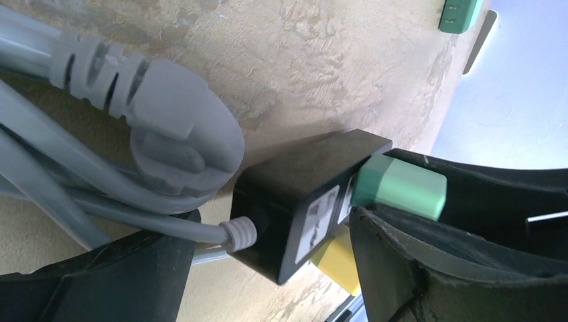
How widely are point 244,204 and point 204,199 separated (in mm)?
32

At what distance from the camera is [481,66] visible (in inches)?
19.62

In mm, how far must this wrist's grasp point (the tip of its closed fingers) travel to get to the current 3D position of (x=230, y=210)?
42

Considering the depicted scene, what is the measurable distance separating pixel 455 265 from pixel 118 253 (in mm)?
94

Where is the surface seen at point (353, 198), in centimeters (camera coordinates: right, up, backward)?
(3.7, -2.0, -16.4)

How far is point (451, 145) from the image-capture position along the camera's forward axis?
549mm

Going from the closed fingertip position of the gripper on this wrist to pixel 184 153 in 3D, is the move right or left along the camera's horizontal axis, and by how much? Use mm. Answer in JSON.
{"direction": "left", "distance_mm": 24}

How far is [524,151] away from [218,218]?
0.538m

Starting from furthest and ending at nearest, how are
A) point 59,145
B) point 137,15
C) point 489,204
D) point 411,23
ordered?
point 411,23 > point 489,204 > point 137,15 > point 59,145

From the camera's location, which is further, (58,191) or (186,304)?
(186,304)

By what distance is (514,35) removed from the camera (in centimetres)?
46.3

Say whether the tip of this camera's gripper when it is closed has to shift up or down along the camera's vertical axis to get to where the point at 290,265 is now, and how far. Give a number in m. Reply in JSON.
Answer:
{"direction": "down", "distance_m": 0.024}

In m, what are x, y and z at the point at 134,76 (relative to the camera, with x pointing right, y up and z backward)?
(-0.041, 0.023, -0.076)

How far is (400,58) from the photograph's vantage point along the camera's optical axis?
276 millimetres

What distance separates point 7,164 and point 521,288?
0.111 metres

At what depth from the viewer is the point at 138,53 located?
4.13 inches

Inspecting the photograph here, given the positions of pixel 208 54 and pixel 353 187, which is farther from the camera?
pixel 353 187

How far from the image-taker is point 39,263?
0.356 feet

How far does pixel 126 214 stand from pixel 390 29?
238mm

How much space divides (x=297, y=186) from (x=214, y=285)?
116 mm

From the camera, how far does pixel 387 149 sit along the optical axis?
0.691ft

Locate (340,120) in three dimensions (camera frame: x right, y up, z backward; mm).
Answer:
(43, 36, -238)

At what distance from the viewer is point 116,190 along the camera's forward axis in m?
0.085

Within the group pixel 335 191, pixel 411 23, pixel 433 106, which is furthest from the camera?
pixel 433 106

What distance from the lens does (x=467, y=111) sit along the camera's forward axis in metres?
0.523

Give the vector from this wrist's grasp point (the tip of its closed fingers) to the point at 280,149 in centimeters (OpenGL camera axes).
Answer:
(0.2, 3.5, -4.4)

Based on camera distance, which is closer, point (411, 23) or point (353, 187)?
point (353, 187)
